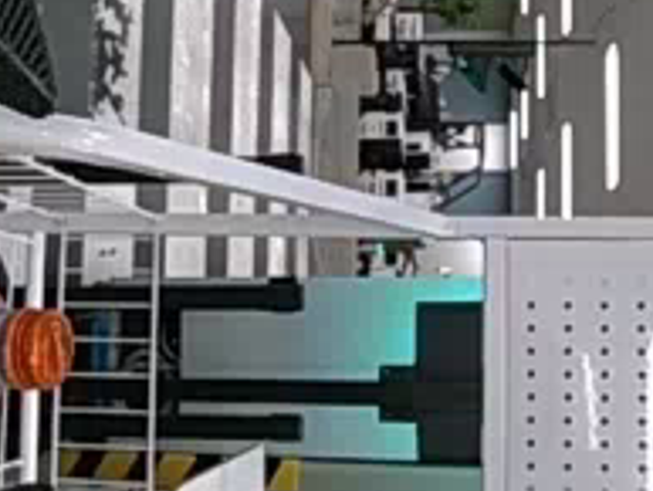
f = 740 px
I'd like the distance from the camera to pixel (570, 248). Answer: 511 mm
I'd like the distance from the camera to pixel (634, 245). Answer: 505 mm
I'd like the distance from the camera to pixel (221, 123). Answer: 4032 mm
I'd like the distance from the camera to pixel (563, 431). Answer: 494 mm
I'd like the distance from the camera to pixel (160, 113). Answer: 3241 mm
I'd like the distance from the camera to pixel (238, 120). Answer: 4350 mm
